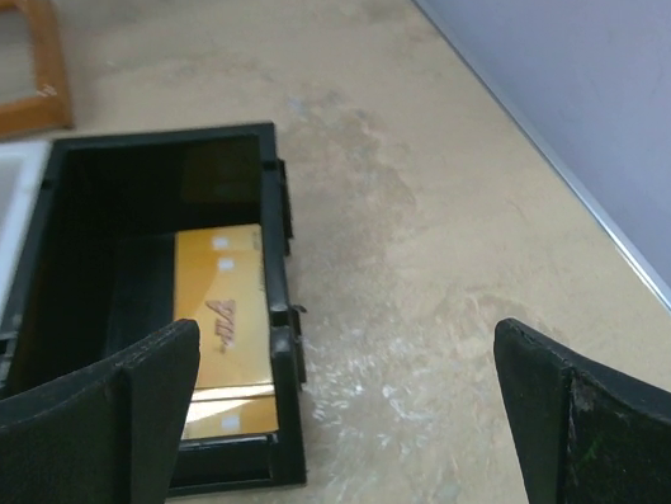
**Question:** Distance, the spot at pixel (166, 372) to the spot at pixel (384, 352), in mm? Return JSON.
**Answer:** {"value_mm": 175}

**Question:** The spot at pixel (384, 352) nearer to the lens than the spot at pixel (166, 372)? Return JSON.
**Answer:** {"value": false}

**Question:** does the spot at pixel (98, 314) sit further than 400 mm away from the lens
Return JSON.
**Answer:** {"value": false}

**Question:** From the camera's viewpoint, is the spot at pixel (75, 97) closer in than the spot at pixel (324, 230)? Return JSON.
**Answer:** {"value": false}

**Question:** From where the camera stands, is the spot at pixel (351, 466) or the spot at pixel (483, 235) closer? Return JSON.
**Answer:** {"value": "spot at pixel (351, 466)"}

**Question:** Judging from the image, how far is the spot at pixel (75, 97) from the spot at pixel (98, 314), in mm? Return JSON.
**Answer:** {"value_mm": 232}

